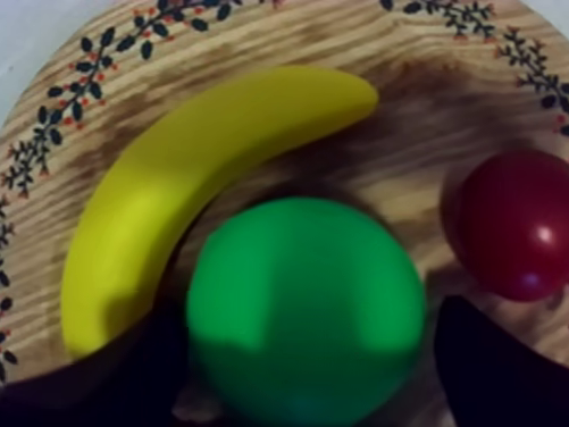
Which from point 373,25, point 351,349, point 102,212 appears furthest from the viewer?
point 373,25

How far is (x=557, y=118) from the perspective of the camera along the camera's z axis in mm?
140

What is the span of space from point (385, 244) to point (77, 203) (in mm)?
114

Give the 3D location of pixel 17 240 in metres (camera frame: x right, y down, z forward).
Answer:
(-0.108, 0.010, 0.155)

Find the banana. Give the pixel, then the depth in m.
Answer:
(184,182), 0.124 m

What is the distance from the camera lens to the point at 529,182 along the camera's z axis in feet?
0.353

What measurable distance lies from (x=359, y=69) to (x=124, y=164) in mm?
86

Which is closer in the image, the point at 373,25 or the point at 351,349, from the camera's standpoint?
the point at 351,349

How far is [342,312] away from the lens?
0.100 m

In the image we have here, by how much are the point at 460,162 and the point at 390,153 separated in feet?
0.084

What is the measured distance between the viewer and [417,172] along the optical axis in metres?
0.147

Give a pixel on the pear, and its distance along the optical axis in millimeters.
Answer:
[304,289], 101 millimeters

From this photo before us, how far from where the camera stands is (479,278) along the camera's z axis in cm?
12.2

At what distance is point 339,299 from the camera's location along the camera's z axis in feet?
0.329

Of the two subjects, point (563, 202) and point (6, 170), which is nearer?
point (563, 202)

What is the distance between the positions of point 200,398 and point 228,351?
0.194 ft

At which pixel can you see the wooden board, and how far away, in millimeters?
[411,126], 147 millimeters

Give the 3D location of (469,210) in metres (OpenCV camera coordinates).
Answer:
(0.053, -0.001, 0.119)

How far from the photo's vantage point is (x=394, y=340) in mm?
100

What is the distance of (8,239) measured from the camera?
155 millimetres
